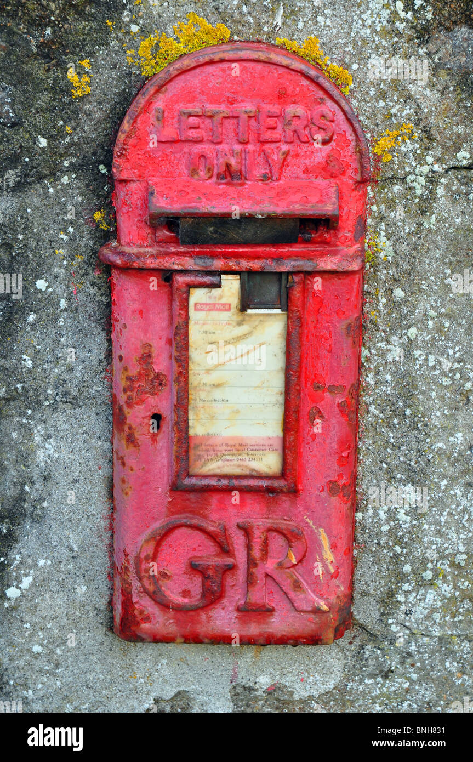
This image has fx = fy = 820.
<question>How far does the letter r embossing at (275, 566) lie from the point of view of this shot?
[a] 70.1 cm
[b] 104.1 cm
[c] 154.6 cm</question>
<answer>[a]</answer>
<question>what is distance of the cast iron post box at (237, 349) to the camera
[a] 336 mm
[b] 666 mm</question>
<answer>[b]</answer>
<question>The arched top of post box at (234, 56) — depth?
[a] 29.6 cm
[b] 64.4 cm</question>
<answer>[b]</answer>
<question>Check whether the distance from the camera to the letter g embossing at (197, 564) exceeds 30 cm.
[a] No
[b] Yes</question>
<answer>[b]</answer>
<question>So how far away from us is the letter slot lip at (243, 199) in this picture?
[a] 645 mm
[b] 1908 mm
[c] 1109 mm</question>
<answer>[a]</answer>
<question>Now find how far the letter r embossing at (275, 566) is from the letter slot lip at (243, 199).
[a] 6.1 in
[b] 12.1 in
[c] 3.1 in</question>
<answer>[b]</answer>
